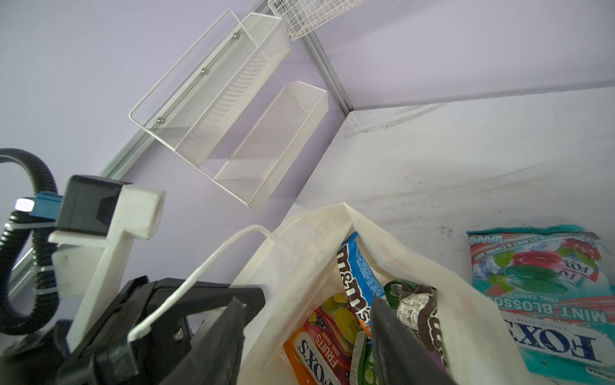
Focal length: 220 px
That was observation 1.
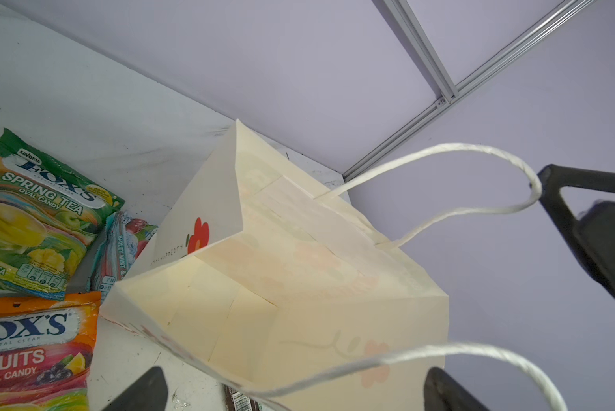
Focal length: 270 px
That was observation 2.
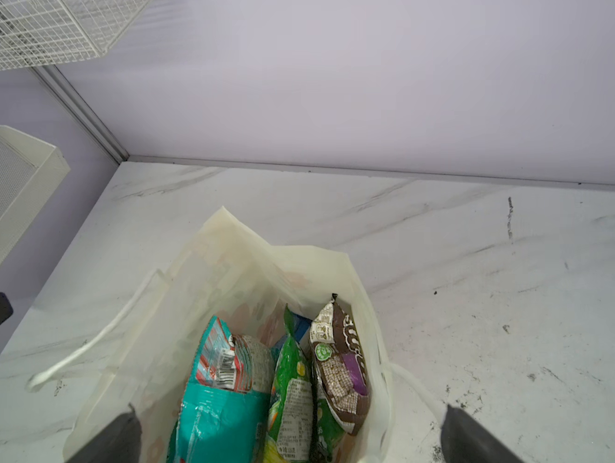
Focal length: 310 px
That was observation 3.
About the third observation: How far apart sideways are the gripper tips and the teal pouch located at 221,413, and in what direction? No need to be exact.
It's 5 cm to the left.
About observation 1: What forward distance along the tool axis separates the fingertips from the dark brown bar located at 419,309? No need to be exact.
Looks like 7 cm.
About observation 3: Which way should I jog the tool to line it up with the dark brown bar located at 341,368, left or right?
Right, no doubt.
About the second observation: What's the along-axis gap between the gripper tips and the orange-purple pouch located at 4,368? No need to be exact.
9 cm from the fingertips.
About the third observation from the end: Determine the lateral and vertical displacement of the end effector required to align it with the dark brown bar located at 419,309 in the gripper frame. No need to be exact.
It needs 11 cm to the right and 11 cm down.
